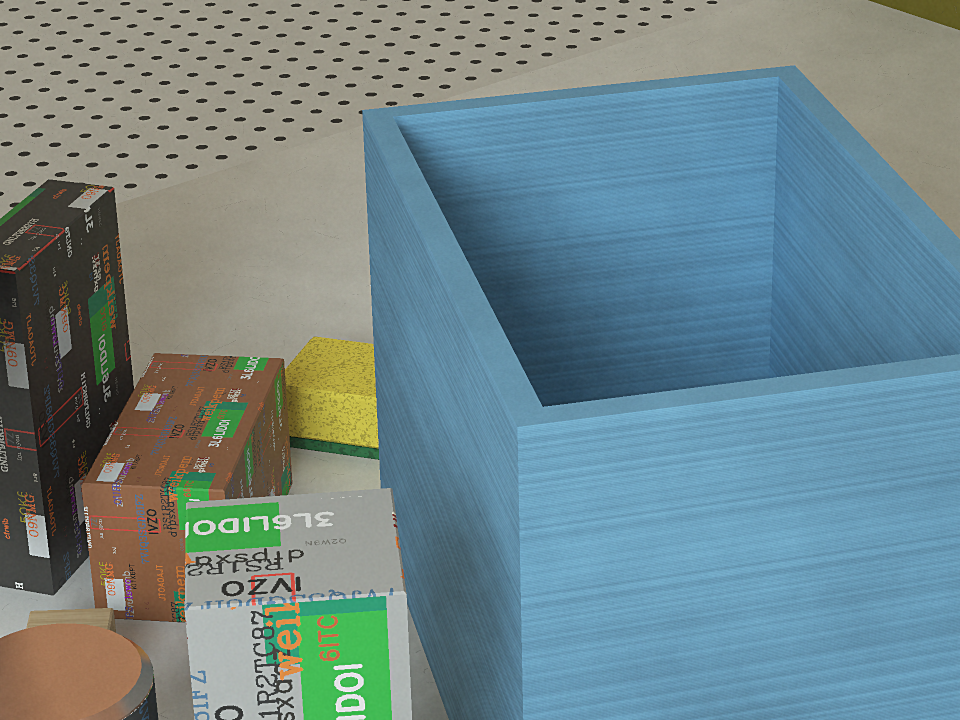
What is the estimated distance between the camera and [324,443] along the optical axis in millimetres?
1287

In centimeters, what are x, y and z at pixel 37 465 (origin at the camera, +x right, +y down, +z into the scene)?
(-20.0, 4.8, 114.2)

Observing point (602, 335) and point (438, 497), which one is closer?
point (438, 497)

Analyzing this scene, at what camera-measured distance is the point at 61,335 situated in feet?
3.763

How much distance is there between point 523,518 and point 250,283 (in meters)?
0.627

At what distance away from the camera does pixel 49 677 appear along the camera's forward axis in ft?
3.021

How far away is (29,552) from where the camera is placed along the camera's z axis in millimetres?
1167

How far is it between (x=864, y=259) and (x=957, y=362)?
173 millimetres

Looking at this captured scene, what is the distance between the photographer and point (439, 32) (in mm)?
4375

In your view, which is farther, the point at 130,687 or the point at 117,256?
the point at 117,256

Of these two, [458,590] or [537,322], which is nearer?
[458,590]

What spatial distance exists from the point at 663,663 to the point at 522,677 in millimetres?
52

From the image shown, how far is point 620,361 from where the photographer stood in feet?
3.890

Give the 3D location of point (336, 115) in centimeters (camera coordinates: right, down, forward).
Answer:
(-23.0, -39.1, 404.1)

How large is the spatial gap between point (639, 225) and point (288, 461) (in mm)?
222

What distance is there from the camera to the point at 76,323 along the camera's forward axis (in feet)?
3.804

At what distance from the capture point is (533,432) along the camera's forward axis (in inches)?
33.65
